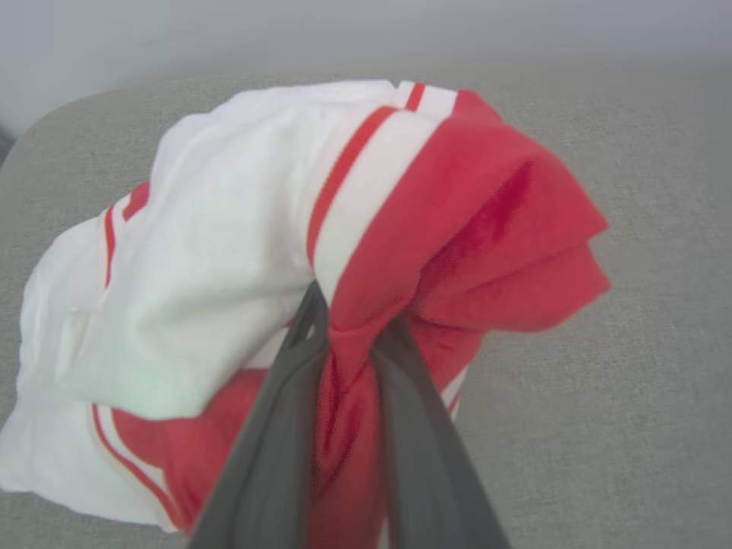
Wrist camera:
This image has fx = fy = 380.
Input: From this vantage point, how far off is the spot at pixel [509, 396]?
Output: 0.208 m
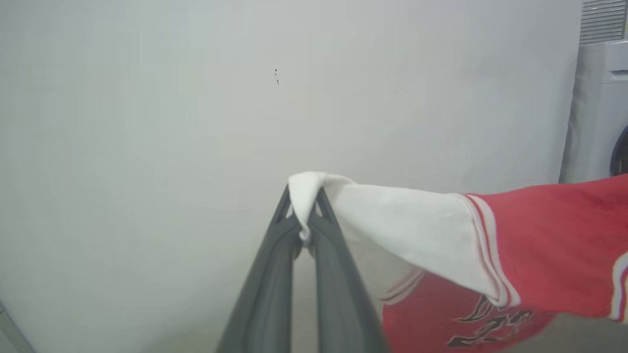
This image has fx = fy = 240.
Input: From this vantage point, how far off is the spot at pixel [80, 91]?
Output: 0.477 m
